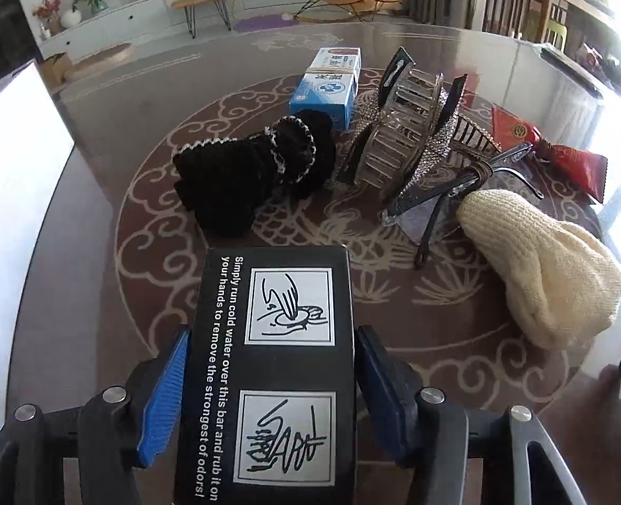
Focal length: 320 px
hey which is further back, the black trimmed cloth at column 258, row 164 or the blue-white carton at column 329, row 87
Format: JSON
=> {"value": "blue-white carton"}
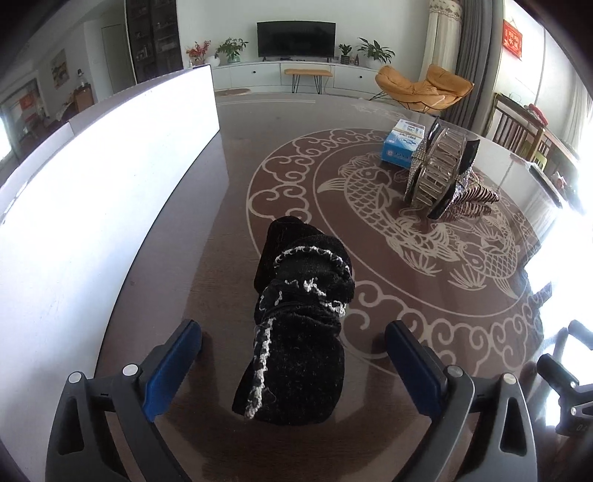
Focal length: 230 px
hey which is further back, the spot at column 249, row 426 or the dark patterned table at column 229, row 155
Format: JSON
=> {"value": "dark patterned table at column 229, row 155"}
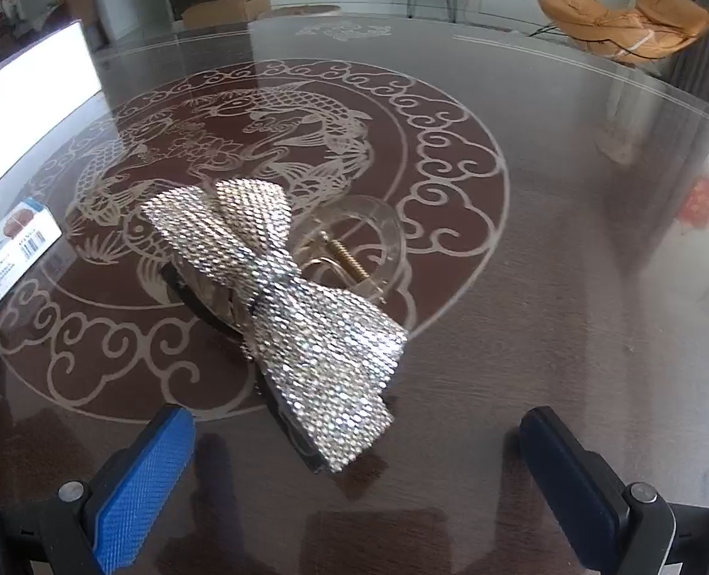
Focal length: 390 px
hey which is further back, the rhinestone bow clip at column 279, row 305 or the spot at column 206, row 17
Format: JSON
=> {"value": "spot at column 206, row 17"}
